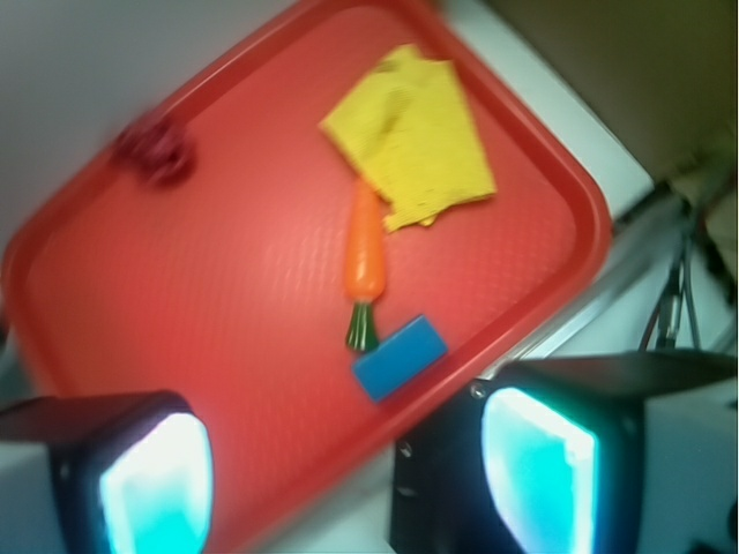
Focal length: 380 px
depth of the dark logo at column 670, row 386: No dark logo in this image
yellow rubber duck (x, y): Not found
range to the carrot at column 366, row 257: 25.0 centimeters
